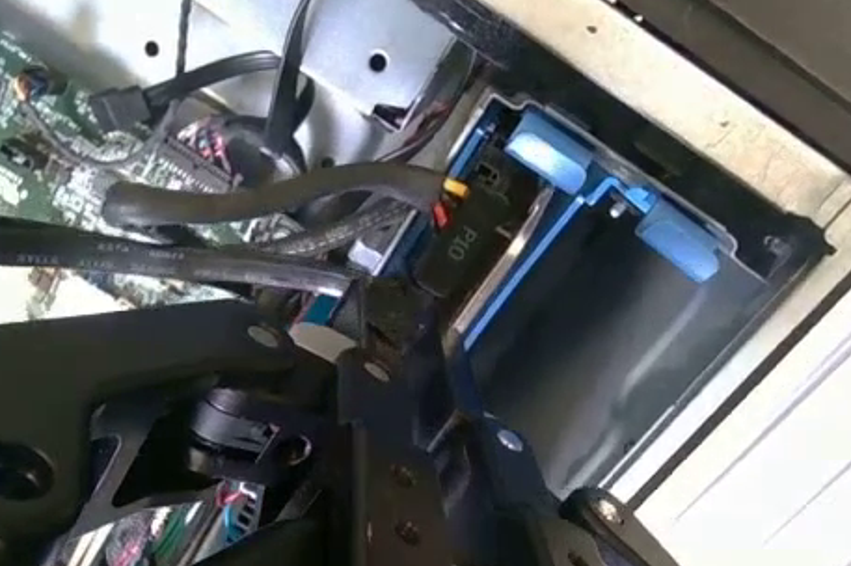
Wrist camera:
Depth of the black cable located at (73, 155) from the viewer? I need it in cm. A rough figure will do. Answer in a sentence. The image puts the black cable located at (73, 155) at a depth of 29 cm.
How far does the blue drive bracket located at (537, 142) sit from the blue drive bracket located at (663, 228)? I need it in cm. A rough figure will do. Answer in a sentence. The distance separating the blue drive bracket located at (663, 228) and the blue drive bracket located at (537, 142) is roughly 3 cm.
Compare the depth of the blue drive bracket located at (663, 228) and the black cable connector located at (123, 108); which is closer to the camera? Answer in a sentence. When the blue drive bracket located at (663, 228) and the black cable connector located at (123, 108) are compared by distance to the camera, the closer is the blue drive bracket.
